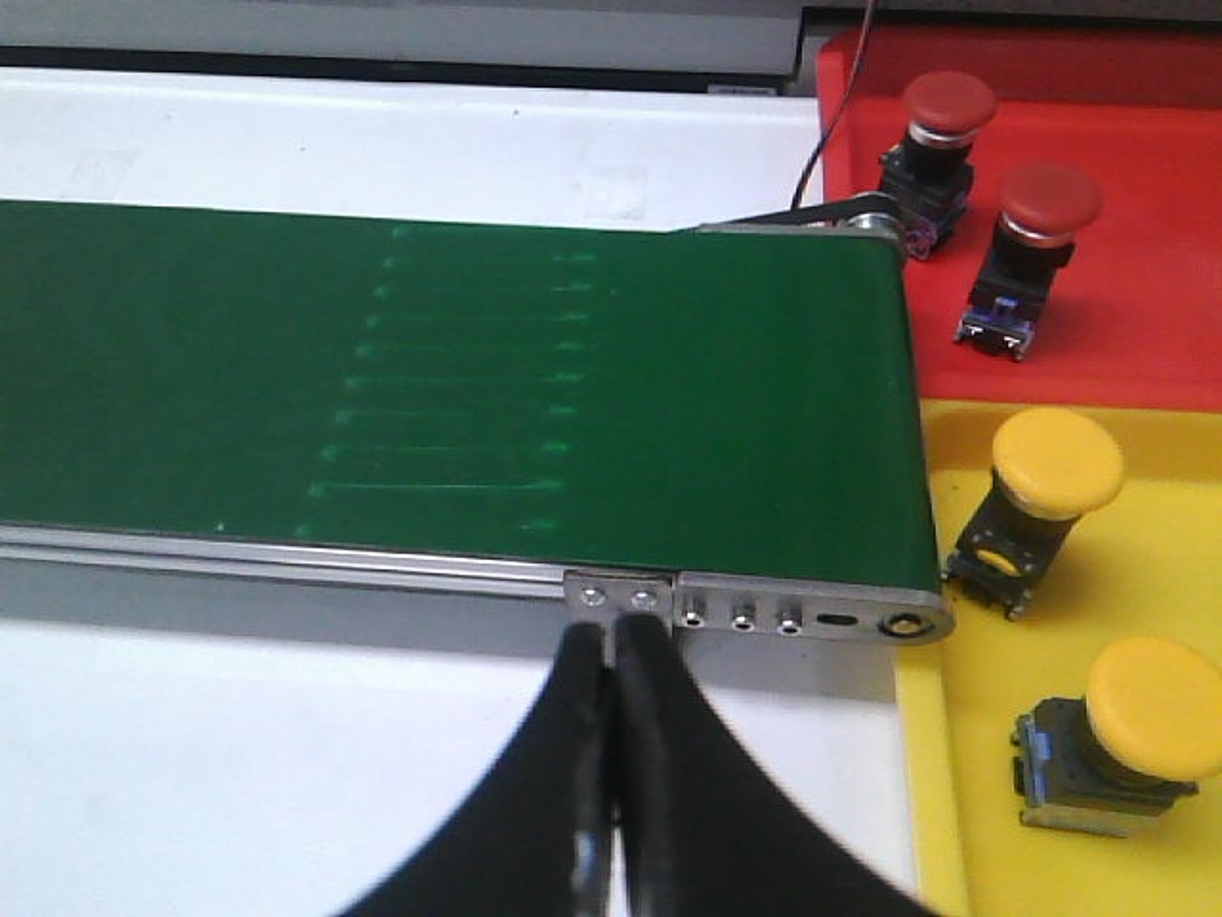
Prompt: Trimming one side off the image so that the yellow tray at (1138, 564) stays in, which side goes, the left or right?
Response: left

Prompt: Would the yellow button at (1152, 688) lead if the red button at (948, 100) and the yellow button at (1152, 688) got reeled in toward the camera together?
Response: yes

